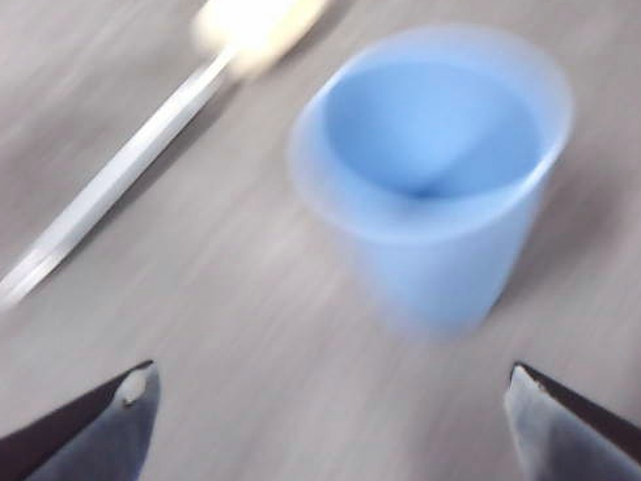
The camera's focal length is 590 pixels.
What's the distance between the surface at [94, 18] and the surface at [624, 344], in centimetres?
41.0 centimetres
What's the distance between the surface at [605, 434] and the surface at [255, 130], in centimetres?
28.7 centimetres
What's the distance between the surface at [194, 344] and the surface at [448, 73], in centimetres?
16.6 centimetres
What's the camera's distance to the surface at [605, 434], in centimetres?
9.5 centimetres
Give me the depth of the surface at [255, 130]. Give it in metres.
0.351 metres
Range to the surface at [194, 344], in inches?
11.1 inches
